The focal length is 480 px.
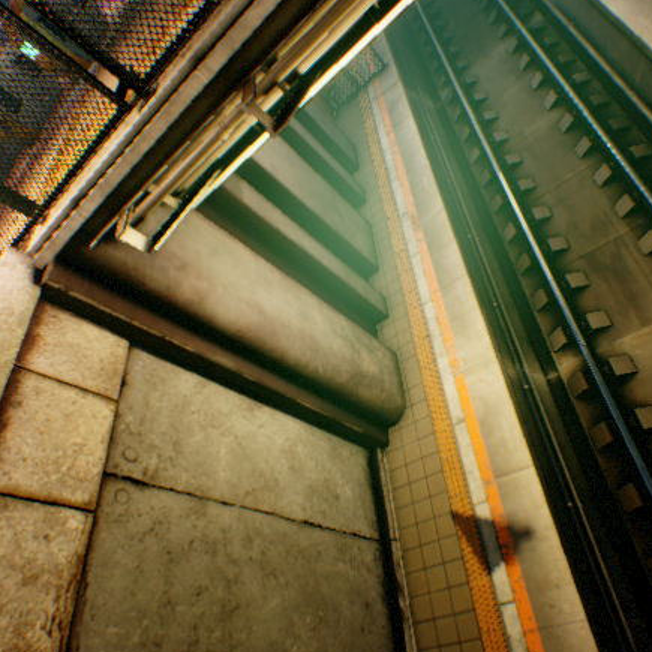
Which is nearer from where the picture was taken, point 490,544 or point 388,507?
point 490,544

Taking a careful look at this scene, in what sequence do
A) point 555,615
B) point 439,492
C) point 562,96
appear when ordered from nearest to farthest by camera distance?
point 555,615
point 439,492
point 562,96

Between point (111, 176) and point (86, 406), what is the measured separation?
2.26 metres

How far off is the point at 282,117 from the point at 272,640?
5441mm

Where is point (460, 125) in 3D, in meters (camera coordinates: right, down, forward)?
(3.79, -5.52, 13.52)

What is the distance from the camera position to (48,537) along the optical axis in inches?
163

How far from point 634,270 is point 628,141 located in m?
3.08

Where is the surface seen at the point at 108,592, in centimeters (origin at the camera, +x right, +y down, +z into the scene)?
(-193, 239, 426)

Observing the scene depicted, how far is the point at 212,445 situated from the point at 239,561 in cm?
140

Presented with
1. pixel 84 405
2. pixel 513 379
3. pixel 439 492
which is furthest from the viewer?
pixel 513 379

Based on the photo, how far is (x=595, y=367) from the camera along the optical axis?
7.53 metres

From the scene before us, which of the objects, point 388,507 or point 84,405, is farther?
point 388,507

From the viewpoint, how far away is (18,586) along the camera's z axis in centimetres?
381

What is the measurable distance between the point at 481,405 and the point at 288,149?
6.55 meters

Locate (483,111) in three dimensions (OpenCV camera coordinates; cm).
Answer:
(429, -573, 1312)

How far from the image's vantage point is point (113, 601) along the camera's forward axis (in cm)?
425

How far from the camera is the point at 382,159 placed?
13.1 metres

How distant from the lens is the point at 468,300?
29.2 feet

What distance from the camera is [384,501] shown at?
313 inches

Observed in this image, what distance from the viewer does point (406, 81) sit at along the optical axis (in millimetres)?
15329

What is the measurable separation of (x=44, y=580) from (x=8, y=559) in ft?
1.07

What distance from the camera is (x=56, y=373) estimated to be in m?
4.95

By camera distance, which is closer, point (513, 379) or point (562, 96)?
point (513, 379)
